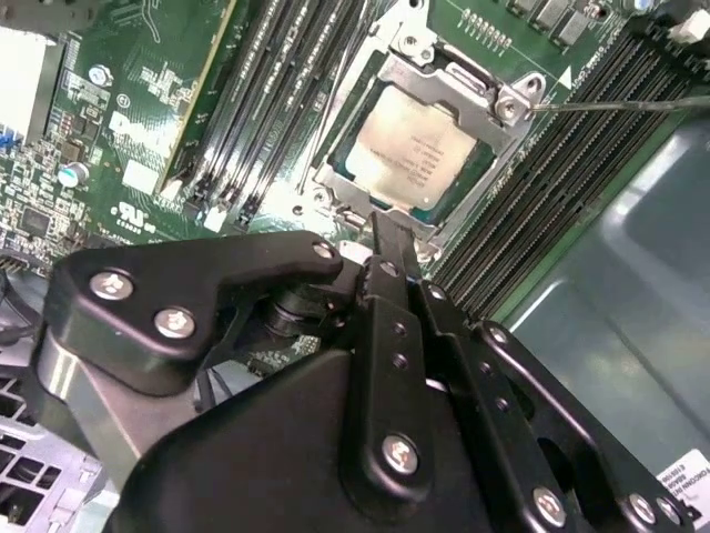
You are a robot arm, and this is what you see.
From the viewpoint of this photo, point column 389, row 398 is 0.074m away.
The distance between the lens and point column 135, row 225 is 0.205m.
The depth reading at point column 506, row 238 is 0.205m.
